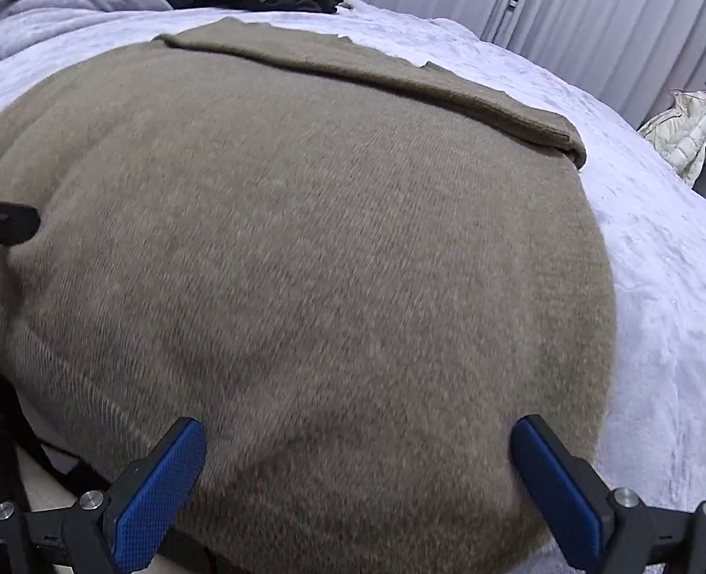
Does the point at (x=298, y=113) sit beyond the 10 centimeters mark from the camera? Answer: yes
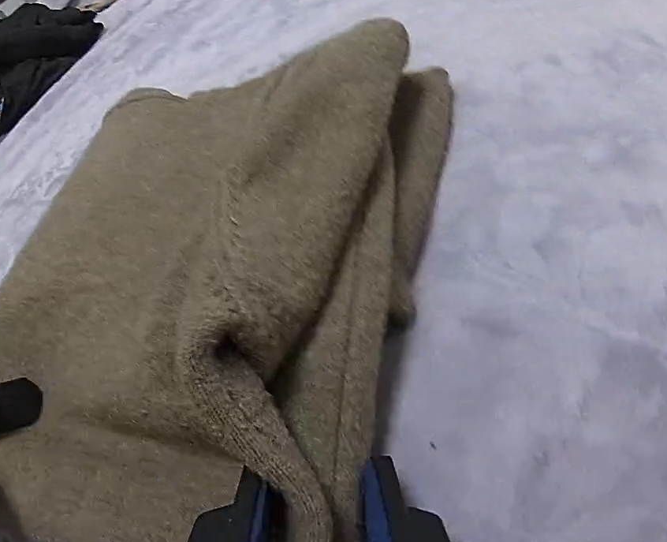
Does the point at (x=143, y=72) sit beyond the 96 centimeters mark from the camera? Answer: no
